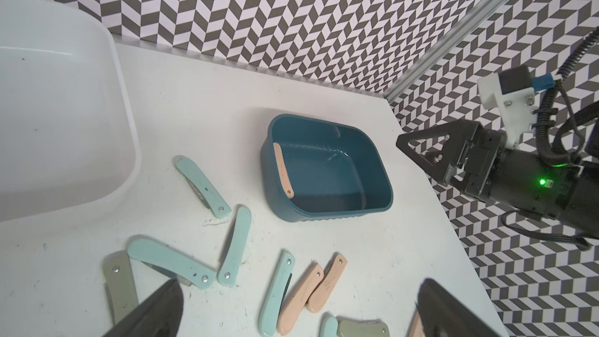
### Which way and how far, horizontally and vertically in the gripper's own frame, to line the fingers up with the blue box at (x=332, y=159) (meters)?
right: 0.091 meters and down: 0.158 meters

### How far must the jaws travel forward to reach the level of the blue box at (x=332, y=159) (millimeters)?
381 millimeters

